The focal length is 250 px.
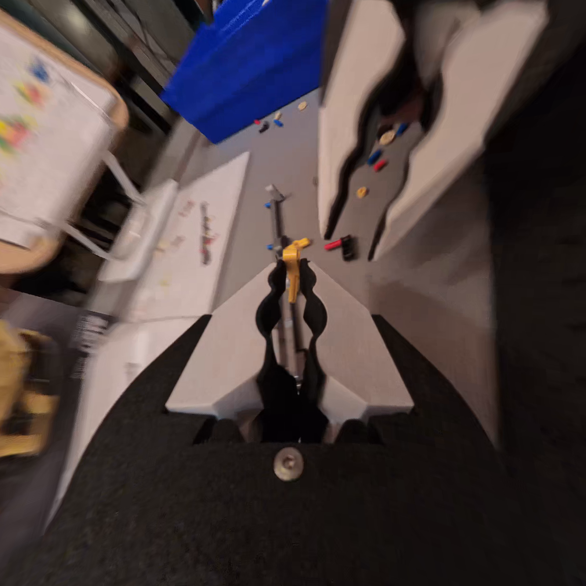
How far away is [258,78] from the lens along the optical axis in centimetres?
34.0

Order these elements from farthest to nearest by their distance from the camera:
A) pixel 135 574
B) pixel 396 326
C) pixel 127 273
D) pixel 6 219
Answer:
pixel 127 273 > pixel 6 219 > pixel 396 326 > pixel 135 574

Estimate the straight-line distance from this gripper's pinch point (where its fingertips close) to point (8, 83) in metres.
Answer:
0.511

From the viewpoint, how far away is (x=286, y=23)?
280mm

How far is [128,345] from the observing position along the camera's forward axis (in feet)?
1.029

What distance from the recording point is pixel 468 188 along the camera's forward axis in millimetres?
171

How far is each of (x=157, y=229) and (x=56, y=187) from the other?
0.143m

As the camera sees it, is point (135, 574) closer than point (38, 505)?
Yes

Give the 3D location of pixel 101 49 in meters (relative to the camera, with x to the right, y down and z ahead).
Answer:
(-2.565, -3.251, 3.288)

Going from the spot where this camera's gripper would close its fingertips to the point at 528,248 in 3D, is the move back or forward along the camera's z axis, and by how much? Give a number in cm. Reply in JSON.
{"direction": "back", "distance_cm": 2.9}

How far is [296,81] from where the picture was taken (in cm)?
33.7

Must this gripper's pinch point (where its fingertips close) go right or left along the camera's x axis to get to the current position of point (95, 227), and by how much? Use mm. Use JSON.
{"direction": "left", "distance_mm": 1511}

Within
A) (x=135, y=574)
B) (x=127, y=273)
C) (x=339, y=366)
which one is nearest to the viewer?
(x=135, y=574)

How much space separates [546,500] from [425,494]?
0.091 m

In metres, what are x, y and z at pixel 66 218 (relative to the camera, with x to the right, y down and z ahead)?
(-0.324, -0.107, 0.352)

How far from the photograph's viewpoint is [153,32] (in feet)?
12.633

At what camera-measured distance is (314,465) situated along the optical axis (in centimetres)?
5.0

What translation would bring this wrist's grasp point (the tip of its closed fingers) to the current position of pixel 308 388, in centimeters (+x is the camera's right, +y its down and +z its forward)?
(1.1, 8.0, 1.5)

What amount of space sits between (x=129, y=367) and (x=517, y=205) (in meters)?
0.390

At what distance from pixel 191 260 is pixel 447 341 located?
0.310 meters

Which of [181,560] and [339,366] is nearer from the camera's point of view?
[181,560]

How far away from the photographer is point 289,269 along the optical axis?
0.469ft

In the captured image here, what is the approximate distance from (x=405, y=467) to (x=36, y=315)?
0.467 m

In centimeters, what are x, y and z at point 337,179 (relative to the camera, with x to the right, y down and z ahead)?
(2.2, -5.7, 12.4)

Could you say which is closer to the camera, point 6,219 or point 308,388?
point 308,388

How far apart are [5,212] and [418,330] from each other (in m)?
0.497

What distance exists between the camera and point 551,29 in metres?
0.083
